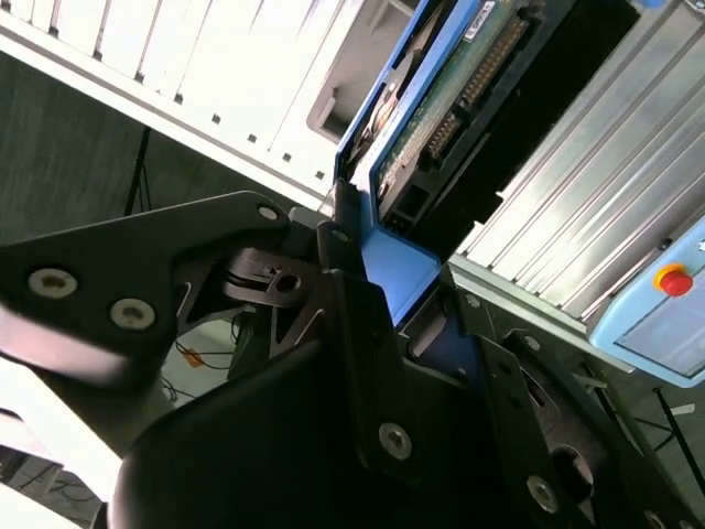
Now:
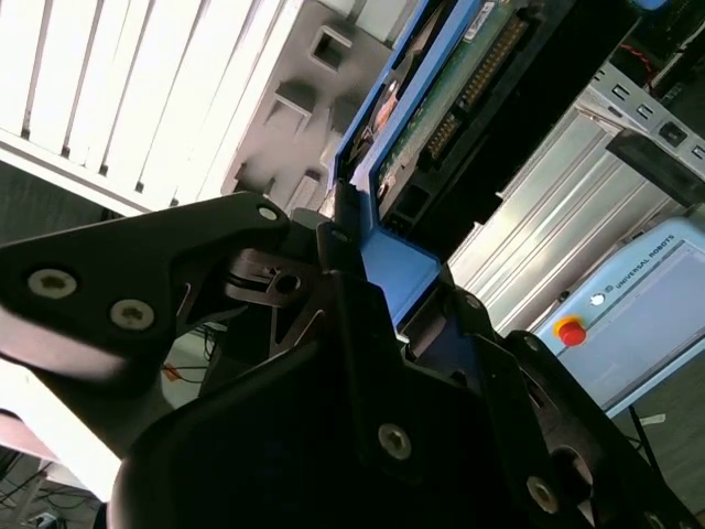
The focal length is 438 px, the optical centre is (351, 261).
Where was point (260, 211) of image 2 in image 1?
on the gripper
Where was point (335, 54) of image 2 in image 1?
out of view
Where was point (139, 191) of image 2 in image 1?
[216, 122]
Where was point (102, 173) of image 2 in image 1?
[178, 101]
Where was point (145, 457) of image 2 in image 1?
on the gripper
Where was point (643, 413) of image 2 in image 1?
[675, 403]
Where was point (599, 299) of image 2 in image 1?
out of view
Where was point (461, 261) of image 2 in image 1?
[555, 206]
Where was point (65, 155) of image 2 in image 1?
[138, 81]
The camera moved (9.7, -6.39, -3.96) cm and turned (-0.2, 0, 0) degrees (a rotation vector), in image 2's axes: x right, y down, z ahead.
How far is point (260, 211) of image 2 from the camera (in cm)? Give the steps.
In image 1: it moves with the camera, so can't triangulate
Estimated depth ≈ 10.8 cm
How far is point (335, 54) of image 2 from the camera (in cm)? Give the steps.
In image 1: out of view, so can't triangulate
Estimated depth ≈ 38.3 cm
